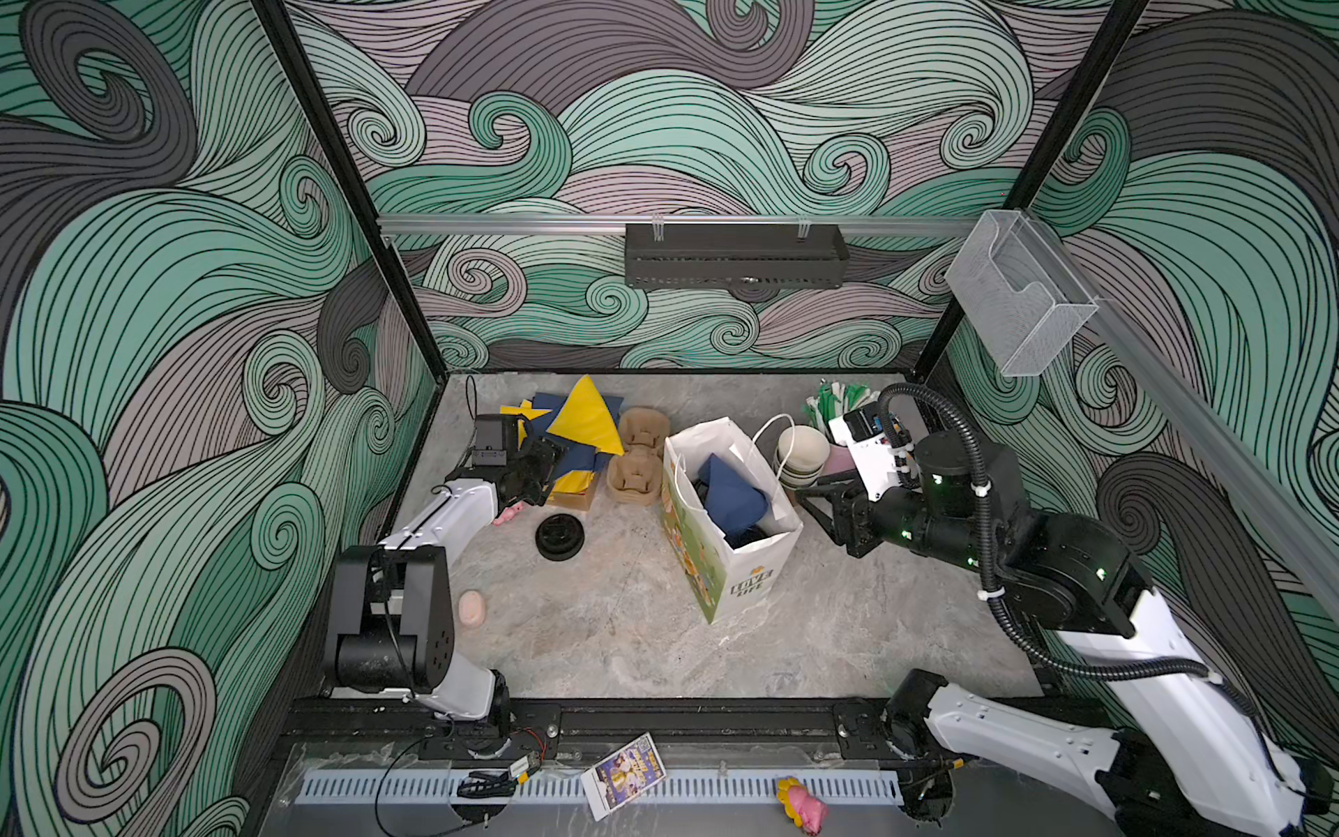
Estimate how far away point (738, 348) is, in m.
1.23
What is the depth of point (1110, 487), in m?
0.76
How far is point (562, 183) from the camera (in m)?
0.93
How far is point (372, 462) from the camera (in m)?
1.00
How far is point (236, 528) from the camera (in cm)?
68.3
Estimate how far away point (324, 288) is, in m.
0.86
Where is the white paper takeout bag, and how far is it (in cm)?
(733, 523), 75.8 cm
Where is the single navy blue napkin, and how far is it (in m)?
(734, 506), 0.773 m
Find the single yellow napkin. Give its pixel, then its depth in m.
(583, 416), 1.057 m
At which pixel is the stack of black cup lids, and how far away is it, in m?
(560, 537), 0.929 m
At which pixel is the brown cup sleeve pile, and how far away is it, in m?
(634, 475), 1.014 m
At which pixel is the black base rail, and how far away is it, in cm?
(710, 729), 76.2 cm
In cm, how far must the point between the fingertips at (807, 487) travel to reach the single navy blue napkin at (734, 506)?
18.8
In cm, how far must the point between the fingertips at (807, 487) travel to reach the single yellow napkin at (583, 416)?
57.0
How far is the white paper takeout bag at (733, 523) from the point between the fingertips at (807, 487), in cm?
18.5
